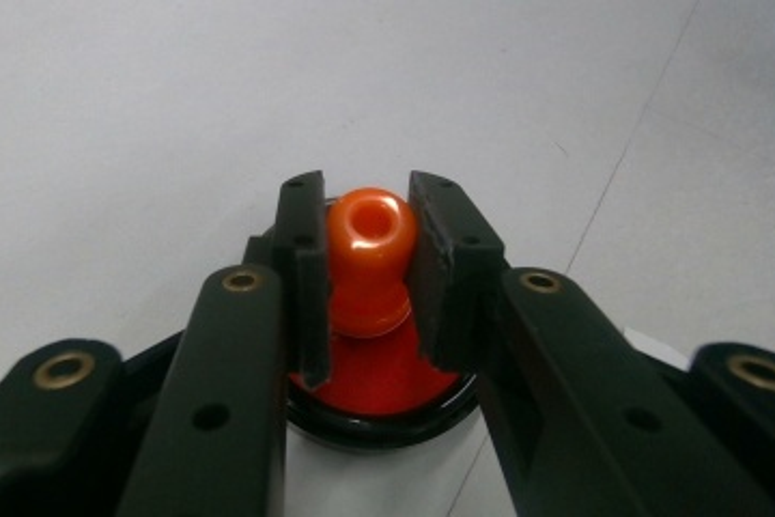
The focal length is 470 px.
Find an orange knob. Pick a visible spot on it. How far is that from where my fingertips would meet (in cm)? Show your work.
Where the fingertips would meet: pixel (354, 238), depth: about 10.8 cm
Orange knob: pixel (369, 216), depth: about 10.1 cm
Forward = object depth - fingertip depth = 10.1 - 10.8 = -0.7 cm
Right of the fingertips: about 0.3 cm
Down from the fingertips: about -0.4 cm
Straight-line distance = sqrt(forward^2 + right^2 + down^2) = sqrt((-0.7)^2 + 0.3^2 + (-0.4)^2) = 0.9 cm
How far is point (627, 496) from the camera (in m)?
0.042
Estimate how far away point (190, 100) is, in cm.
16.8
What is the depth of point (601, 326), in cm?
6.3
